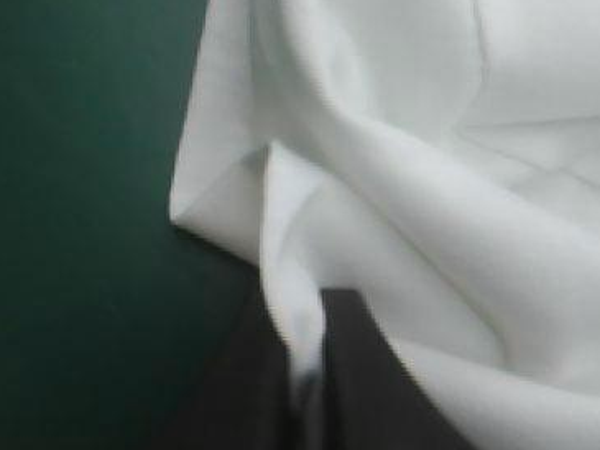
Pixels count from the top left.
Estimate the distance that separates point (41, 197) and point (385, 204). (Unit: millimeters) Close to 58 mm.
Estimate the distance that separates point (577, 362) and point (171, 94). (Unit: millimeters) Close to 83 mm.
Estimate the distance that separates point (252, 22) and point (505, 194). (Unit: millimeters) Close to 54 mm.
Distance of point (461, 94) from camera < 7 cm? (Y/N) N.
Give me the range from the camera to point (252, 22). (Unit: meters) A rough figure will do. I'd say 0.14 m.
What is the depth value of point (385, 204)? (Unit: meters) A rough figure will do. I'd say 0.13 m.
